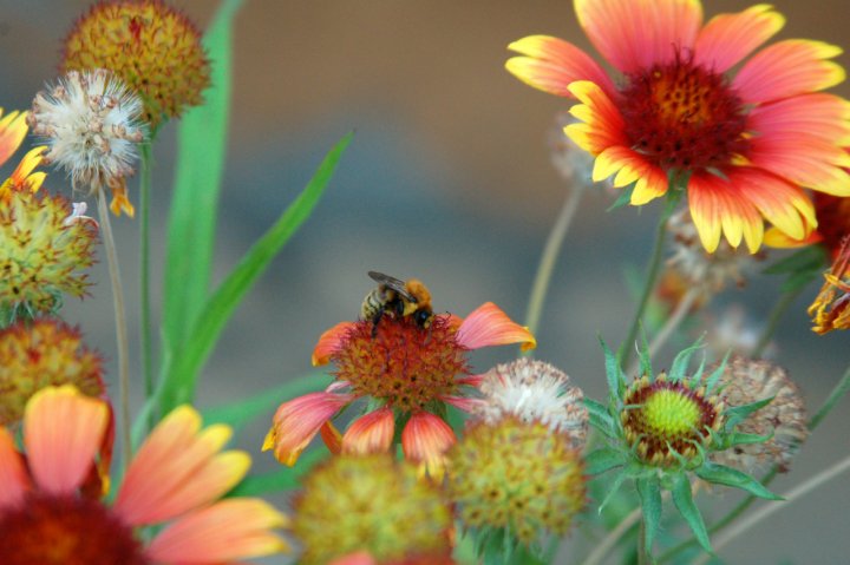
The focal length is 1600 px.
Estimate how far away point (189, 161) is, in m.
0.36
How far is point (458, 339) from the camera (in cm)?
27.2
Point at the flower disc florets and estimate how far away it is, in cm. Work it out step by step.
Pixel: (516, 478)
Edges: (449, 459), (584, 497)
Apparent size = √((584 - 449)² + (497 - 459)²) = 140 px
True size ≈ 1.9 cm
Depth = focal length × true size / apparent size = 1600 × 1.9 / 140 = 21.7 cm
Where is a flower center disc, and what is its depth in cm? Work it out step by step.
Pixel: (684, 117)
Edges: (622, 90), (747, 144)
Apparent size = √((747 - 622)² + (144 - 90)²) = 136 px
True size ≈ 2.6 cm
Depth = focal length × true size / apparent size = 1600 × 2.6 / 136 = 30.6 cm
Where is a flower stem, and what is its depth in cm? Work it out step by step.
Pixel: (119, 322)
Edges: (100, 188), (124, 466)
Apparent size = √((124 - 100)² + (466 - 188)²) = 279 px
True size ≈ 4.4 cm
Depth = focal length × true size / apparent size = 1600 × 4.4 / 279 = 25.2 cm
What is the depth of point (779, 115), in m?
0.31
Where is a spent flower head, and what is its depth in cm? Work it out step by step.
Pixel: (91, 131)
Edges: (66, 74), (130, 215)
Apparent size = √((130 - 66)² + (215 - 74)²) = 155 px
True size ≈ 2.5 cm
Depth = focal length × true size / apparent size = 1600 × 2.5 / 155 = 25.8 cm
